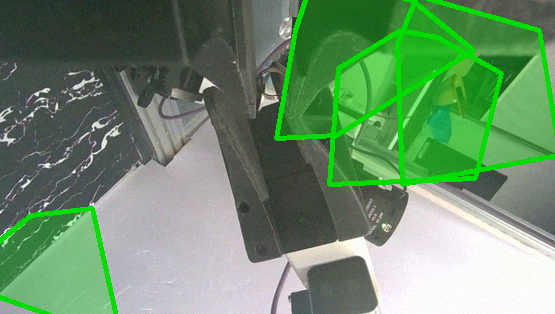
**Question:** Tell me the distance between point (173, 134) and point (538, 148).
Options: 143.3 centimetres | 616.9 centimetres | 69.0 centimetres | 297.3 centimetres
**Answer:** 297.3 centimetres

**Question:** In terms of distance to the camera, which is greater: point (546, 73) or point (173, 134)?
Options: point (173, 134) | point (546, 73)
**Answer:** point (546, 73)

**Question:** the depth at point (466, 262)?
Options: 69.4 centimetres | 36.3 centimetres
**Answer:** 69.4 centimetres

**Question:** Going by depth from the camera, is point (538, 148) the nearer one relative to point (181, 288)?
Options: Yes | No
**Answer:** No

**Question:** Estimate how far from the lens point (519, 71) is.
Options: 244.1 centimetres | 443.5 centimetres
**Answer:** 244.1 centimetres

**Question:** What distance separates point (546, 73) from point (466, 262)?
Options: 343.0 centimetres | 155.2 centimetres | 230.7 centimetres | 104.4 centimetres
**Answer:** 230.7 centimetres

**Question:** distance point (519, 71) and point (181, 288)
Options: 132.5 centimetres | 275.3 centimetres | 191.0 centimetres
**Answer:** 275.3 centimetres

